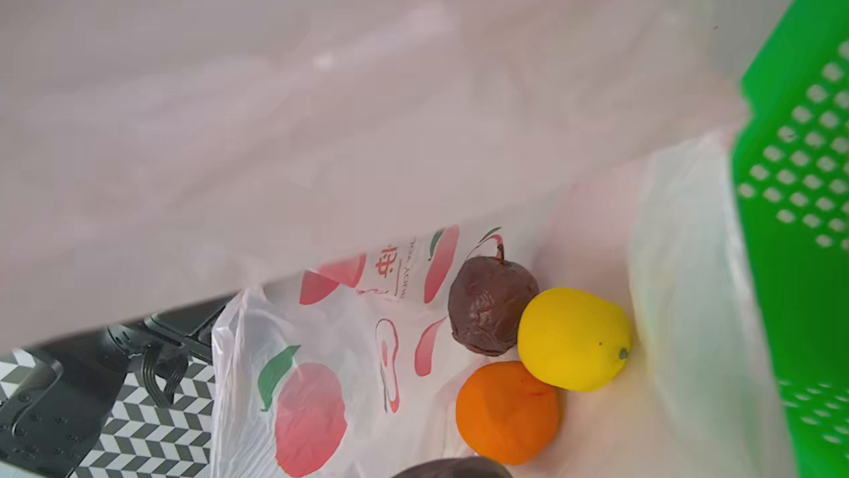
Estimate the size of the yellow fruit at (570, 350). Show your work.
Actual span ≈ 5.9 cm
Endpoints: (558, 386), (590, 294)
Span in the image = √((590 - 558)² + (386 - 294)²) = 97 px
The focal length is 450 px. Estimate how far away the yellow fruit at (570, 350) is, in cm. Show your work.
Depth = focal length · actual span / span in the image = 450 · 5.9 / 97 = 27.4 cm
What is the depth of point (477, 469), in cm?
9.3
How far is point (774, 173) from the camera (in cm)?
17.6
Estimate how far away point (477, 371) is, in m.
0.33
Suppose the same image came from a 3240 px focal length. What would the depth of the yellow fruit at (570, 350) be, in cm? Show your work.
Depth = focal length · actual span / span in the image = 3240 · 5.9 / 97 = 197.1 cm
